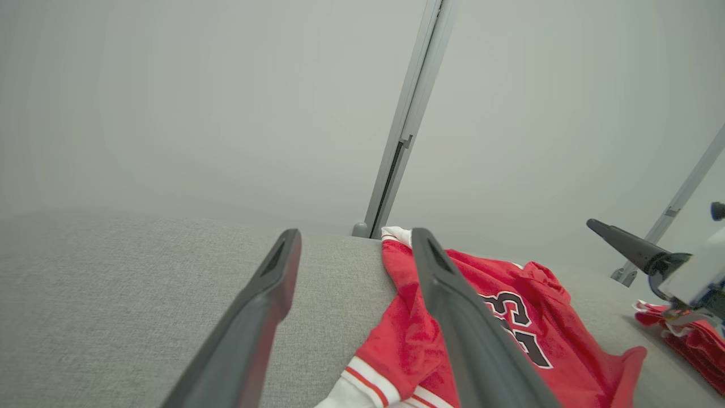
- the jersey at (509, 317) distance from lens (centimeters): 31
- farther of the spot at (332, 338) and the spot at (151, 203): spot at (151, 203)
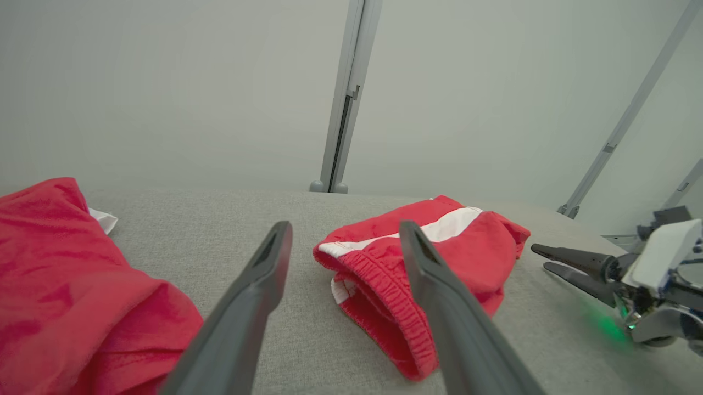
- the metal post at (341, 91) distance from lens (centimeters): 65
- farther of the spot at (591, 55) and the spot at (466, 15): spot at (591, 55)
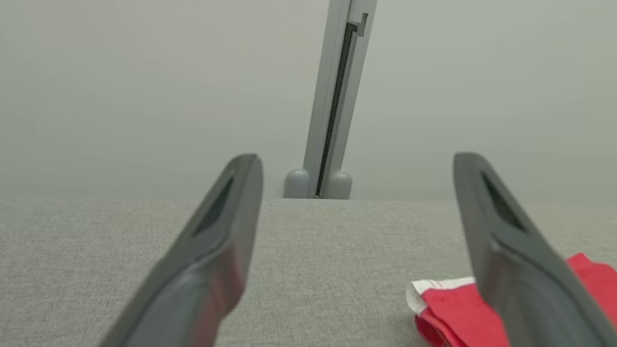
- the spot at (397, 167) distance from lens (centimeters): 82
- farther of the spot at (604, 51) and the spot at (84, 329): spot at (604, 51)
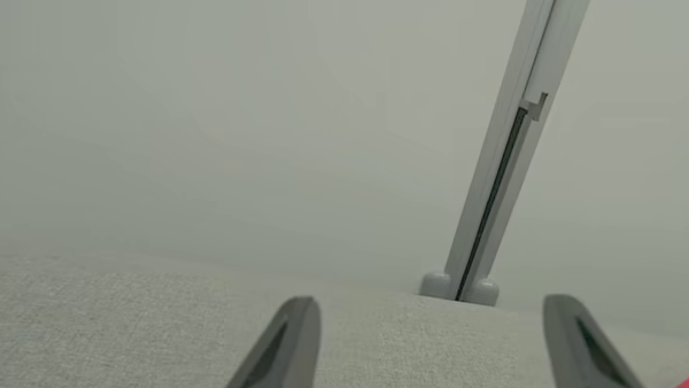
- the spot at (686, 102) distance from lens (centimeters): 68
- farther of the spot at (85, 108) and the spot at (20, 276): spot at (85, 108)
